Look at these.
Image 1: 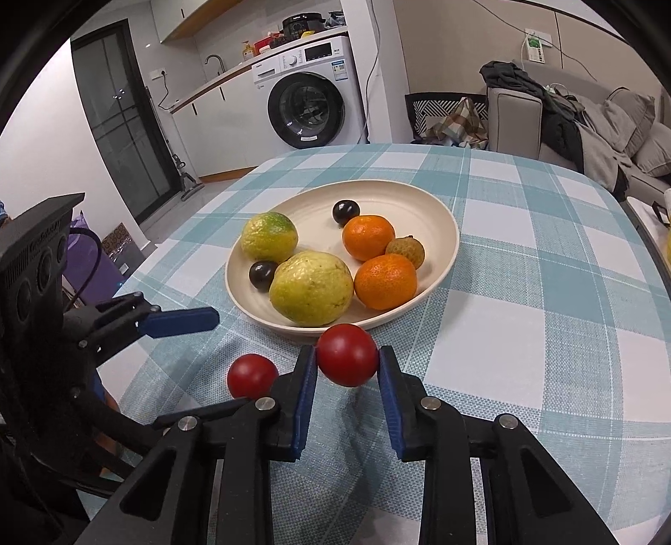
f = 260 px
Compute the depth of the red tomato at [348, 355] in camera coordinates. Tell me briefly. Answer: Approximately 0.109 meters.
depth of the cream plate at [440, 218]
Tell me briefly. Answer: Its depth is about 0.211 meters.
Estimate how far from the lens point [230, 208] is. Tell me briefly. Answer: Maybe 0.384 meters.
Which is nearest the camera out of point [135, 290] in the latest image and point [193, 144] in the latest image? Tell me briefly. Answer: Looks like point [135, 290] in the latest image.
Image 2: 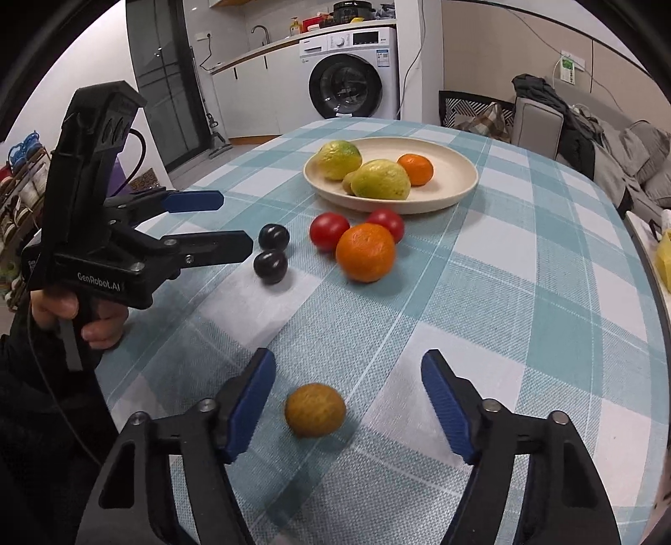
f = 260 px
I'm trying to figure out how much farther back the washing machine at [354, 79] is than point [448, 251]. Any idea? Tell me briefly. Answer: The washing machine at [354, 79] sits 1.017 meters further back.
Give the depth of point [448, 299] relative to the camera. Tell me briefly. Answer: Roughly 0.167 meters from the viewpoint.
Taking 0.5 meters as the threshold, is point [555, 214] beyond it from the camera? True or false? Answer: false
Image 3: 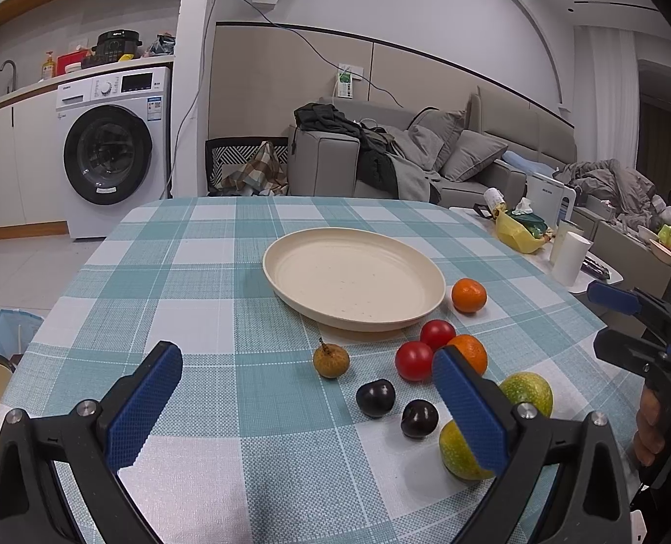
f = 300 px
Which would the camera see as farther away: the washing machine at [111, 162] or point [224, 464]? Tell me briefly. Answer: The washing machine at [111, 162] is the more distant one.
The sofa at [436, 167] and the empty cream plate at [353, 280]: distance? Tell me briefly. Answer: About 1.513 meters, straight-line.
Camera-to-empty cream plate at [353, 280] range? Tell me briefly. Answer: Around 0.337 meters.
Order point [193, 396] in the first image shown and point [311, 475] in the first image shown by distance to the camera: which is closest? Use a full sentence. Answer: Point [311, 475] in the first image shown is closer to the camera.
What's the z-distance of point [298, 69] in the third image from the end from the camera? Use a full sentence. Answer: Point [298, 69] in the third image from the end sits about 1.060 meters away.
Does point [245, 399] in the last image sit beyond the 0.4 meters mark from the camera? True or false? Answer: false
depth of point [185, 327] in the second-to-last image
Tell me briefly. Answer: Looks like 0.169 meters.
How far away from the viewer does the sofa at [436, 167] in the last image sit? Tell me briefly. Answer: Its depth is about 1.598 meters.
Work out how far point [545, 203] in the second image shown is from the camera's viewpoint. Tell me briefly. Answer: I'd say 0.246 meters.
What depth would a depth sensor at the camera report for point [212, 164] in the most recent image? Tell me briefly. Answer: It's 1.656 meters away.
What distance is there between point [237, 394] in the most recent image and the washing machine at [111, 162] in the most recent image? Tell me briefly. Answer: Looks like 1.603 meters.
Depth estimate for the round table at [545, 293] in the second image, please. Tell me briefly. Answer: That's 0.159 meters.
